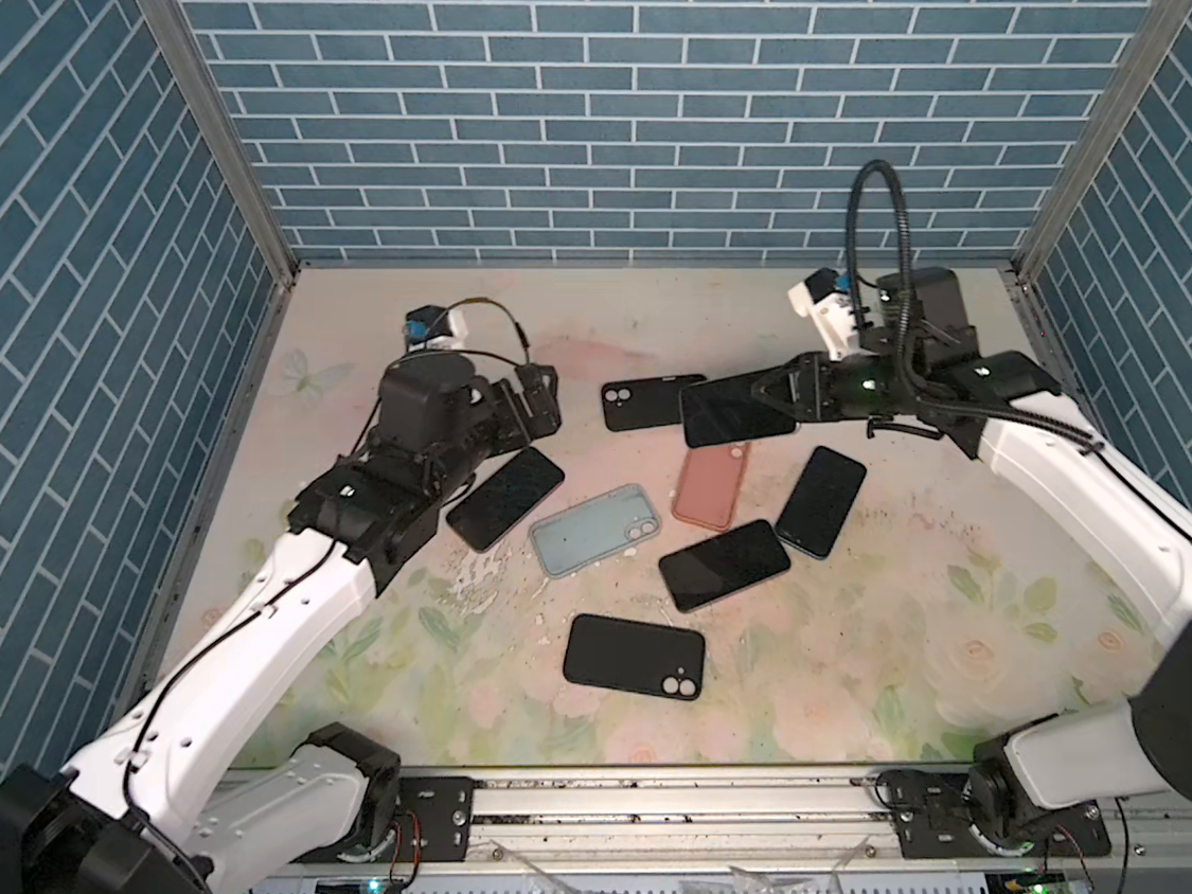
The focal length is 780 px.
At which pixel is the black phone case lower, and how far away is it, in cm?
(606, 654), 85.6 cm
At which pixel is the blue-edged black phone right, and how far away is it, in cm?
(814, 524), 94.0 cm
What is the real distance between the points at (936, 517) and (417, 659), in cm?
63.5
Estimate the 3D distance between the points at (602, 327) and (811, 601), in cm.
48.0
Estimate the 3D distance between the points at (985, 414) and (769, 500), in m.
0.45
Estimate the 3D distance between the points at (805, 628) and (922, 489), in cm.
24.5
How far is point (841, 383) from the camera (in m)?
0.72
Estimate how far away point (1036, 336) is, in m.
1.19
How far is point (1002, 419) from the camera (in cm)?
54.9
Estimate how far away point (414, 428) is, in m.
0.56
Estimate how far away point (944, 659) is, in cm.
86.0
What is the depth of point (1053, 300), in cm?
122.0
